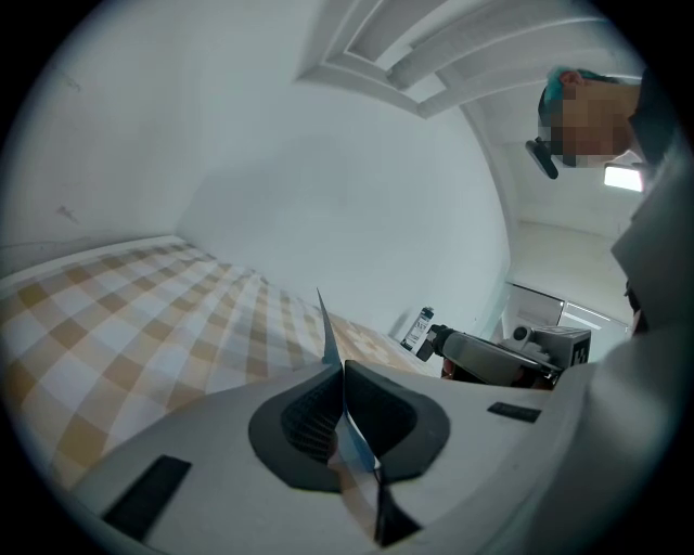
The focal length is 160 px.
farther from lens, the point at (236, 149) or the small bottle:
The small bottle.
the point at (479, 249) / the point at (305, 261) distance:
1441mm.
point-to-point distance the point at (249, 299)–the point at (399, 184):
733mm.
